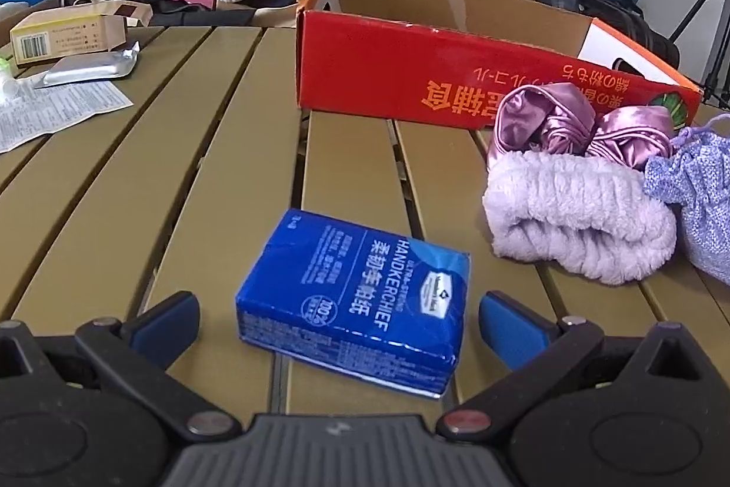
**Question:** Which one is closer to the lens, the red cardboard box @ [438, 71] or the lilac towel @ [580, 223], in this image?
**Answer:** The closer one is the lilac towel.

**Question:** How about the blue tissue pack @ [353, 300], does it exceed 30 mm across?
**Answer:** yes

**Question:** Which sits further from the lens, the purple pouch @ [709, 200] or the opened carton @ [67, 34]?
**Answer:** It would be the opened carton.

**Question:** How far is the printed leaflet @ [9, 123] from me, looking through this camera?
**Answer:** Depth: 26.1 cm.

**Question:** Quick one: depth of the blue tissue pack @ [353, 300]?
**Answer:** Maybe 13.9 cm.

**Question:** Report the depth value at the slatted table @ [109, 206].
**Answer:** Estimated at 20.5 cm.

